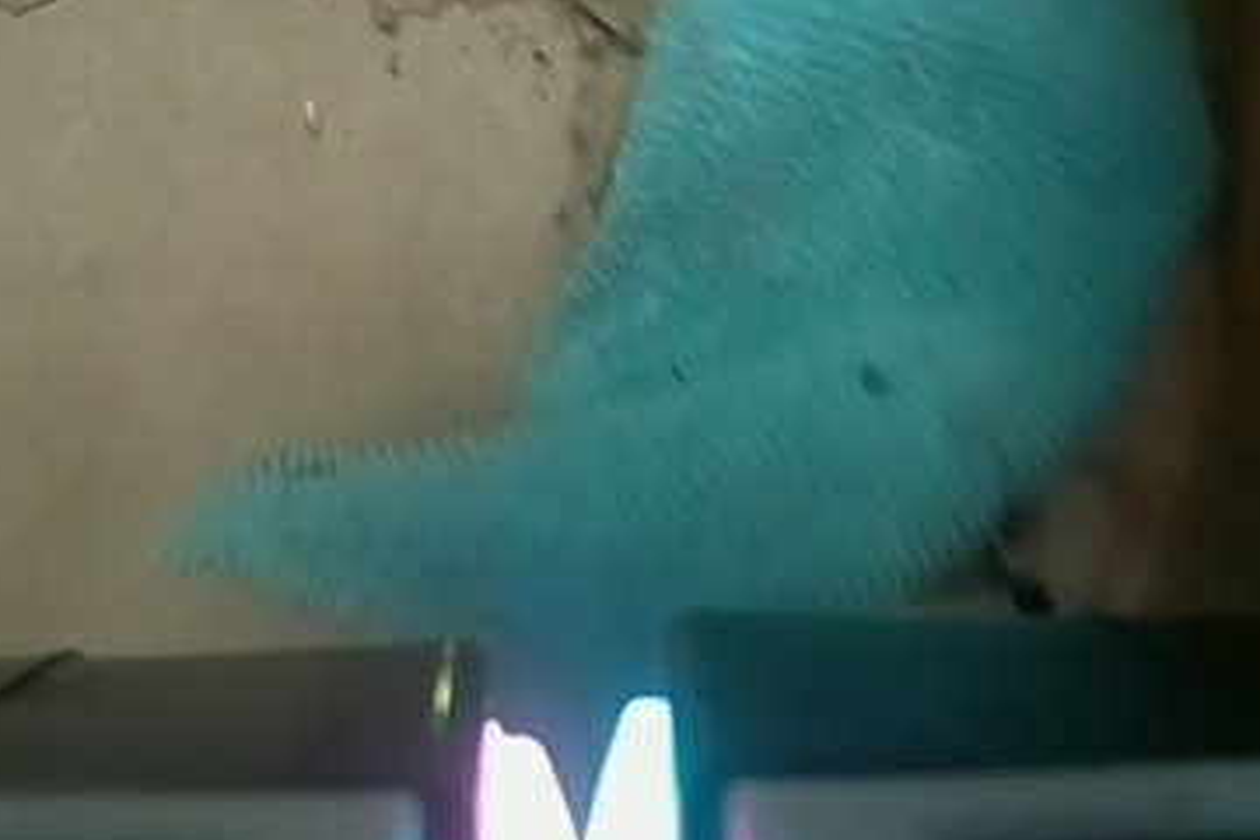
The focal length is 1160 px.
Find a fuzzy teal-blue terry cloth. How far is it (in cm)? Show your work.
Position in the image: (911, 183)
Endpoints: (624, 144), (1056, 466)
Size in pixels = √((1056 - 624)² + (466 - 144)²) = 539 px
Physical size ≈ 6.5 cm
Distance = focal length · physical size / size in pixels = 1160 · 6.5 / 539 = 14.0 cm
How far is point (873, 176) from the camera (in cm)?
13.5
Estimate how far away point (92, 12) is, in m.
0.149
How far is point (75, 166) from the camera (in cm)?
15.1
